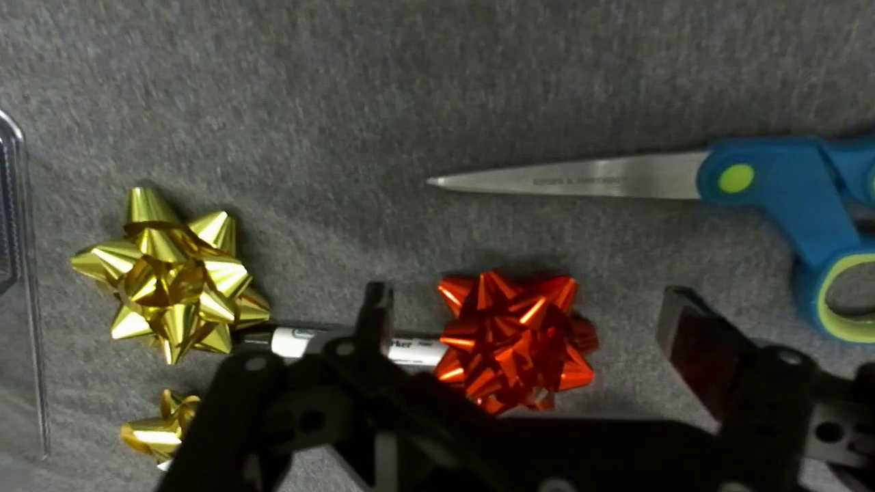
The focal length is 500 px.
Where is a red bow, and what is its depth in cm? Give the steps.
Pixel: (516, 342)
Edge pixels: (514, 408), (519, 280)
Span in pixels = √((519 − 514)² + (408 − 280)²) = 128 px
Actual span ≈ 4.9 cm
Depth = focal length × actual span ÷ span in pixels = 500 × 4.9 ÷ 128 = 19.1 cm
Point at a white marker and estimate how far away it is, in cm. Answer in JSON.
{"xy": [417, 352], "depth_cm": 21.5}
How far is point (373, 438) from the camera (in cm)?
10.0
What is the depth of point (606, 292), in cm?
19.4
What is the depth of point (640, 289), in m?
0.191
